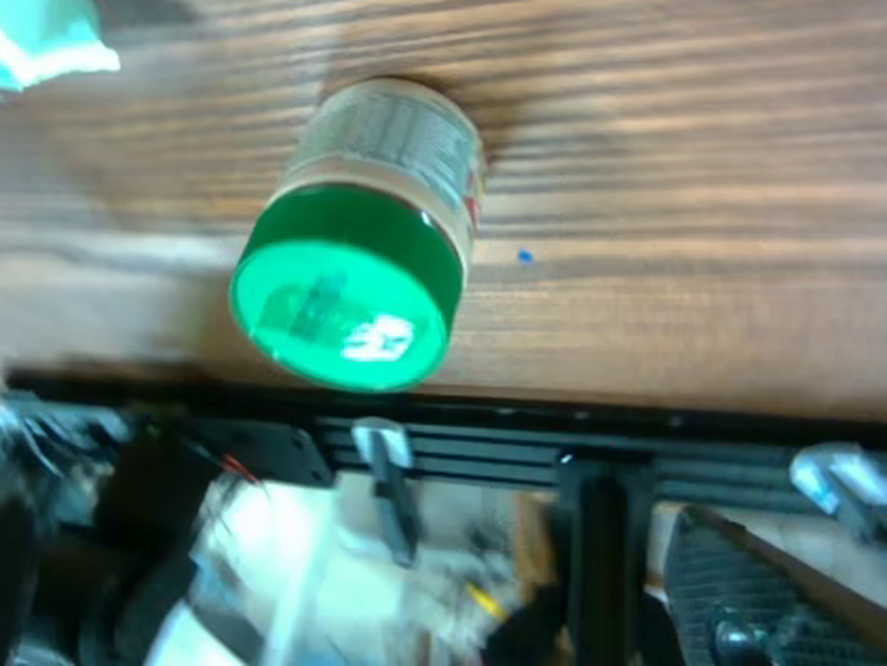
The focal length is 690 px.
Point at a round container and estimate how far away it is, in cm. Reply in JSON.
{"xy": [353, 263], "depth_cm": 18.0}
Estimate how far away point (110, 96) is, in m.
0.269
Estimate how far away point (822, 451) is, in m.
0.282
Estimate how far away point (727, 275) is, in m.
0.254
